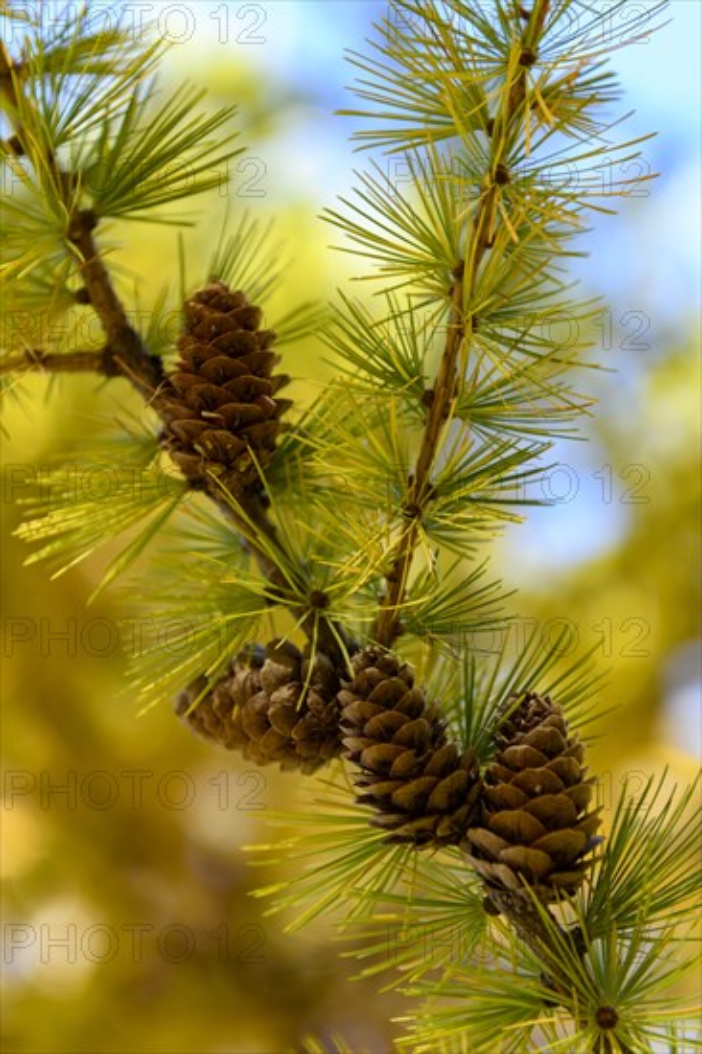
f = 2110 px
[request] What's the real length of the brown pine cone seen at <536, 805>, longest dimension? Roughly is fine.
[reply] 3 cm
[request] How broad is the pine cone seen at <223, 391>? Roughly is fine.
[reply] 2 cm
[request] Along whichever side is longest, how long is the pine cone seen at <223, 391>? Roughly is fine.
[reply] 3 cm
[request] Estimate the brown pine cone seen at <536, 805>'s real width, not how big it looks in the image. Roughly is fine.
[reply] 2 cm
